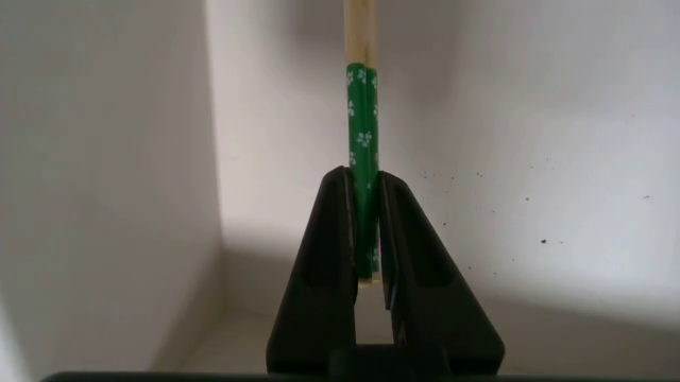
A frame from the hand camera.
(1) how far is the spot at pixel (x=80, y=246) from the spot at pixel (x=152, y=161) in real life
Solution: About 0.052 m apart.
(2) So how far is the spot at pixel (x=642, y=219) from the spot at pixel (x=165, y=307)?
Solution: About 0.276 m, straight-line.
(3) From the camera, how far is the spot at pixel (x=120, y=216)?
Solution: I'd estimate 0.159 m.
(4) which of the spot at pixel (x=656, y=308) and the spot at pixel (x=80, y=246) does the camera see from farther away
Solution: The spot at pixel (x=656, y=308) is further away.
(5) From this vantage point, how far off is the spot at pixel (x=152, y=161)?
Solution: 0.175 m from the camera.
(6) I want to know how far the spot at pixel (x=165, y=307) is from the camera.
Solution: About 0.199 m from the camera.
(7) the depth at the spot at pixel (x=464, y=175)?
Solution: The spot at pixel (x=464, y=175) sits about 0.208 m away.
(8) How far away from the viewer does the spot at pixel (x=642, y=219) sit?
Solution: 0.196 m, roughly.
